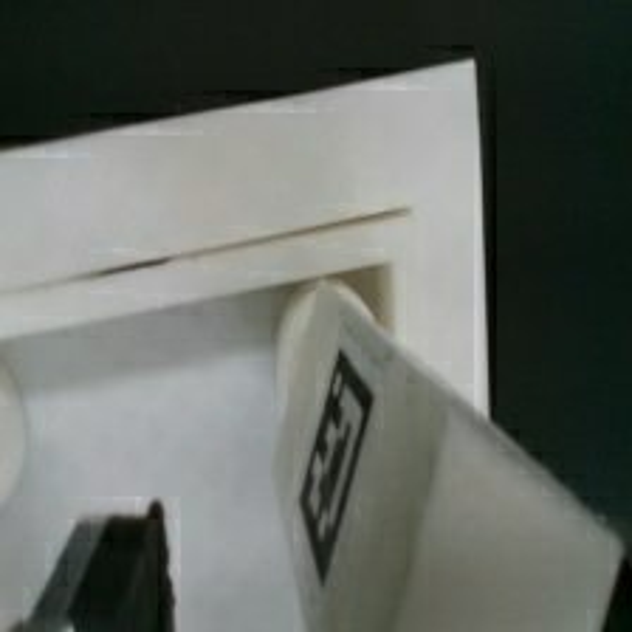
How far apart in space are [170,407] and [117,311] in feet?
0.12

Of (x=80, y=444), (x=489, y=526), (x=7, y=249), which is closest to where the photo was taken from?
(x=489, y=526)

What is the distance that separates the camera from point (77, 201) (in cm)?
11.7

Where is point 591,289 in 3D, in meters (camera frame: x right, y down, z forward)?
(0.099, -0.004, 0.163)

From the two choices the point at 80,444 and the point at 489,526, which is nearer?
the point at 489,526

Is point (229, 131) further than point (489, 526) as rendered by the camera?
Yes

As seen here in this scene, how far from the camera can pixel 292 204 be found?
4.86 inches

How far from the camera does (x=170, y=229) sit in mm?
120

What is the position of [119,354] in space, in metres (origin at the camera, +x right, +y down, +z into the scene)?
(-0.066, 0.008, 0.148)

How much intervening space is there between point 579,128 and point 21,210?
6.90 inches

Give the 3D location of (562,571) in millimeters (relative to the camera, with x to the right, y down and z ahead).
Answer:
(35, 21, 64)

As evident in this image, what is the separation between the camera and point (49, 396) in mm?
147

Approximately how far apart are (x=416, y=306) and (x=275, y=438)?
5.8 centimetres

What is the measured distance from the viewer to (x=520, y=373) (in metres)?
0.16

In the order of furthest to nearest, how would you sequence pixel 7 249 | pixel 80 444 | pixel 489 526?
pixel 80 444
pixel 7 249
pixel 489 526

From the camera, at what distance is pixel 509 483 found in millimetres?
63

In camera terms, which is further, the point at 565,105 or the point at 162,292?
the point at 565,105

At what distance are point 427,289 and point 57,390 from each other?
120 mm

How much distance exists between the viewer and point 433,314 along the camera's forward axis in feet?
0.42

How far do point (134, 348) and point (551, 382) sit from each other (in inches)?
5.84

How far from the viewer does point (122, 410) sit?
15.0cm

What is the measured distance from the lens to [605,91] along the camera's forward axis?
15.7 cm
